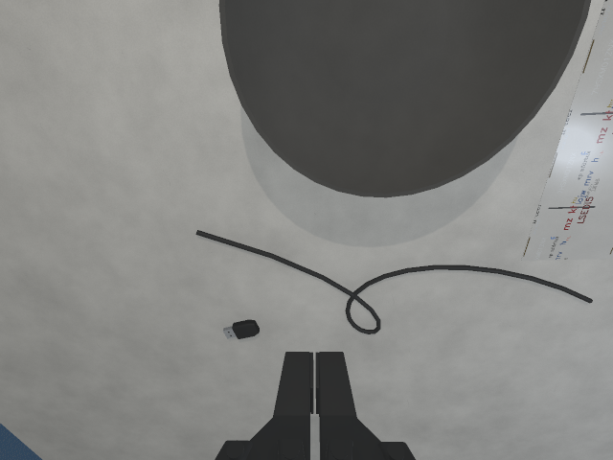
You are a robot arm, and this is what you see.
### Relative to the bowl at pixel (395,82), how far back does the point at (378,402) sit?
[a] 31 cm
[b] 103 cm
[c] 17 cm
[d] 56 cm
[c]

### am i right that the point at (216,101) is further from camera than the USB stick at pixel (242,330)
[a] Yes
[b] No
[b]

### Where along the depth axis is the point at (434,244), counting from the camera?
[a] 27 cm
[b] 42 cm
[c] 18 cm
[a]

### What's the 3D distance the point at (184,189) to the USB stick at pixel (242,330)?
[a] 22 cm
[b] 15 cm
[b]

